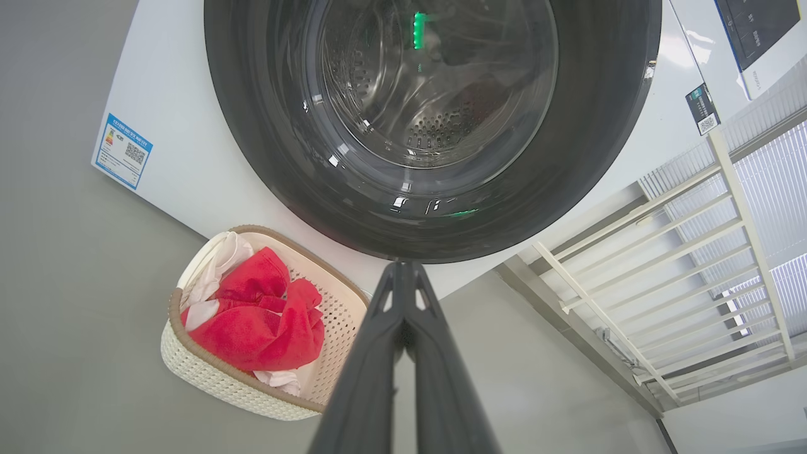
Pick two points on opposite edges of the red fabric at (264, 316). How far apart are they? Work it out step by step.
True size ≈ 18.2 cm
Opposite edges: (219, 287), (319, 352)
Apparent size = sqrt((319 - 219)^2 + (352 - 287)^2) = 119 px
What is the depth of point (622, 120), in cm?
34.5
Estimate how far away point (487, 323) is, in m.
1.19
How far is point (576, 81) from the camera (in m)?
0.35
